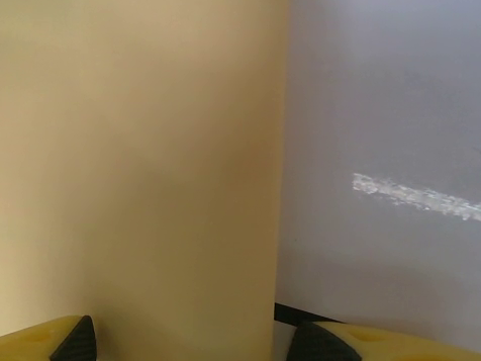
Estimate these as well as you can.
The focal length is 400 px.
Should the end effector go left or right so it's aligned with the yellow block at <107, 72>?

left

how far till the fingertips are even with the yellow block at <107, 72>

Close to 1.1 centimeters.

